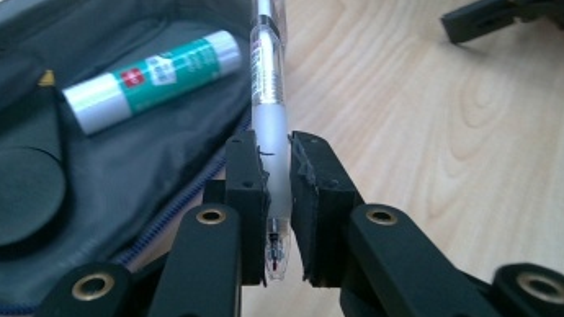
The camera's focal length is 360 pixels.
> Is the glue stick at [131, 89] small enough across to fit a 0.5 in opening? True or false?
False.
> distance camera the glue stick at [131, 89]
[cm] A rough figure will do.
18 cm or so.
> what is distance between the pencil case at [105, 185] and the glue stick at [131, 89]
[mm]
They're about 51 mm apart.
